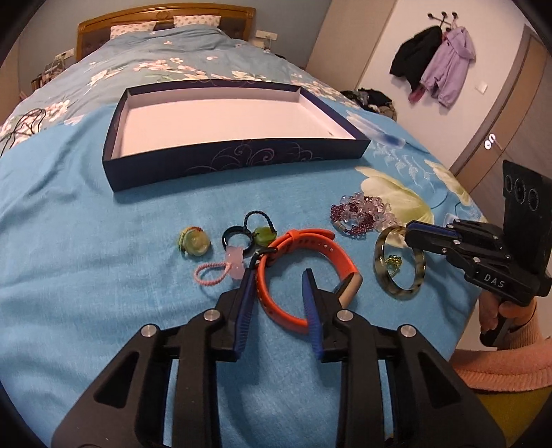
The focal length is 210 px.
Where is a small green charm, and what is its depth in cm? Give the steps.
Position in the image: (194, 241)
Opposite edges: (190, 254), (199, 227)
Size in the image = √((199 − 190)² + (254 − 227)²) = 28 px
Actual size ≈ 1.8 cm
Depth = focal length × actual size ÷ size in the image = 210 × 1.8 ÷ 28 = 13.5 cm
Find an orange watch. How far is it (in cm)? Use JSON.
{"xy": [319, 240], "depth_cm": 14.5}
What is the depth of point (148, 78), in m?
0.38
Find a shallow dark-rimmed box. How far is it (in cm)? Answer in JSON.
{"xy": [173, 129], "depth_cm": 20.1}
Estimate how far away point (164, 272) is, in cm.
11.3
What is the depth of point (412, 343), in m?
0.05
